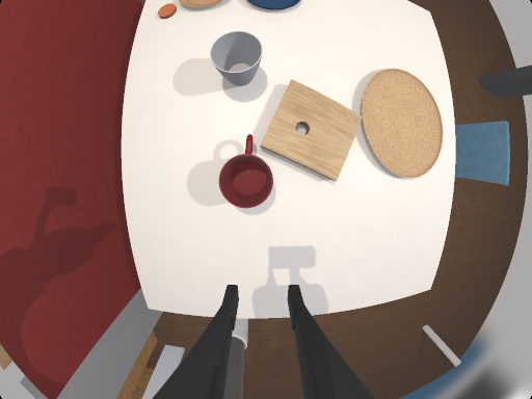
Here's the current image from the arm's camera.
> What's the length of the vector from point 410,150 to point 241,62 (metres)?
approximately 0.435 m
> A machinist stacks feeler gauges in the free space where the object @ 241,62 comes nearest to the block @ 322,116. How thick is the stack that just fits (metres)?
approximately 0.065 m
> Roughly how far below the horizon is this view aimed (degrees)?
approximately 79 degrees
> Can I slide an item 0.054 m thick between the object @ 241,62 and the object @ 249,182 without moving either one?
yes
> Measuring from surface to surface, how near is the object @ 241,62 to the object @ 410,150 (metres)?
approximately 0.222 m
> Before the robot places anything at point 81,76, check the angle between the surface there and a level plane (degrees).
approximately 90 degrees
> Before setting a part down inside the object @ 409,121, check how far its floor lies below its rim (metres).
approximately 0.018 m
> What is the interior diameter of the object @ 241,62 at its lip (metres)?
approximately 0.081 m
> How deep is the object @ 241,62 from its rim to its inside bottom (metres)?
approximately 0.098 m
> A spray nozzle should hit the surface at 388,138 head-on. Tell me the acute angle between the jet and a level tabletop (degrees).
approximately 90 degrees
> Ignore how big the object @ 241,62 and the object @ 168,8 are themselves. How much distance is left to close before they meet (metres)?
approximately 0.233 m
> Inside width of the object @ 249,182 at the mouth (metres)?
approximately 0.083 m
